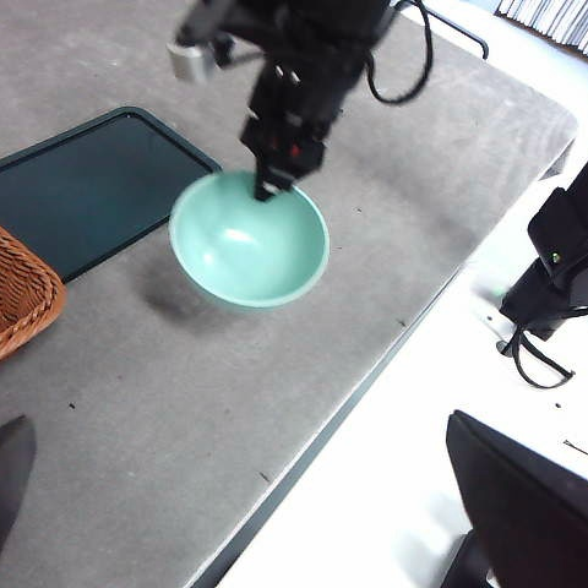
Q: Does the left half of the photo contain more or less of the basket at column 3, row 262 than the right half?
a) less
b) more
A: b
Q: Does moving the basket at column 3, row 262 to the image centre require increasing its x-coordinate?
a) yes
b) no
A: a
